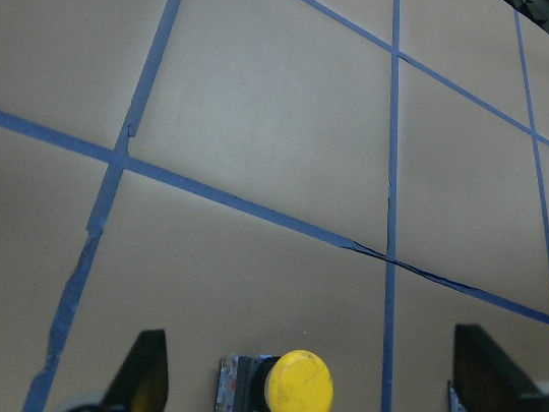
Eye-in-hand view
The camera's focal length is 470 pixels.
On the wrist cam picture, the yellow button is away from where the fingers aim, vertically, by 0.059 m down.
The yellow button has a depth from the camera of 0.239 m.
